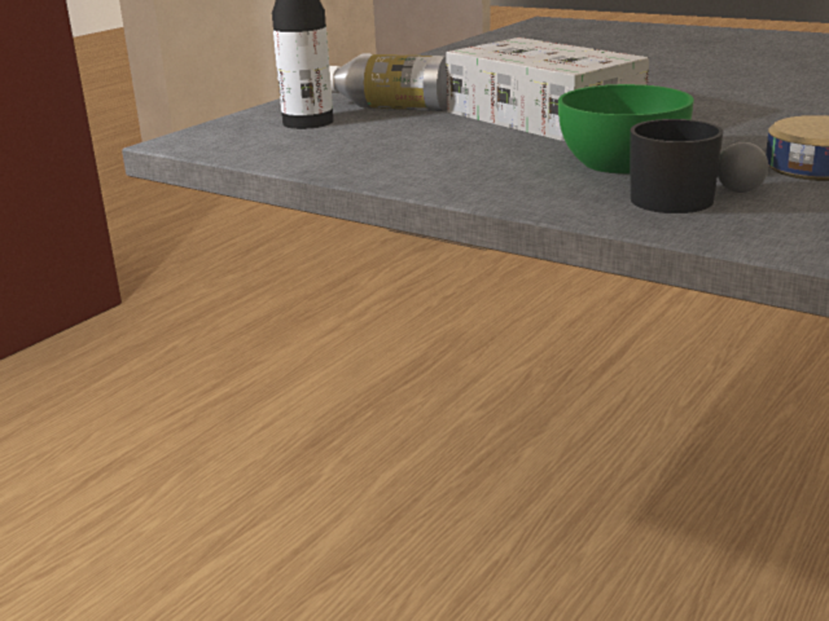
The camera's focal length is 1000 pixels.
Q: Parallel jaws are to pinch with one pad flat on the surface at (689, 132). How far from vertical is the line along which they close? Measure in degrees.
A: About 88°.
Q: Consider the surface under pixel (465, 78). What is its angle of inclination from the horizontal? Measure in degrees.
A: About 90°.
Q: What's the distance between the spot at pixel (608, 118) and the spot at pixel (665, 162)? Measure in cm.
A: About 9.1 cm.
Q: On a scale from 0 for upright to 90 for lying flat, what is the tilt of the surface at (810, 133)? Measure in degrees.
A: About 88°.
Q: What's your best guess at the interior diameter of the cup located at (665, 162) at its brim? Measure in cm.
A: About 6.3 cm.
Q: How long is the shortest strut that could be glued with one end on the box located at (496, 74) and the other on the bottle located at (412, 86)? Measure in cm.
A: About 0.5 cm.
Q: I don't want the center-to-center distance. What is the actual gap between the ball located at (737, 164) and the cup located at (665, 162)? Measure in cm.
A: About 0.7 cm.
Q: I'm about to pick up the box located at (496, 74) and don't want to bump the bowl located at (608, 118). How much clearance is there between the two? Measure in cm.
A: About 1.7 cm.
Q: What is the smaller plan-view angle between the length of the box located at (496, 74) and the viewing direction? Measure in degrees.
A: About 38°.
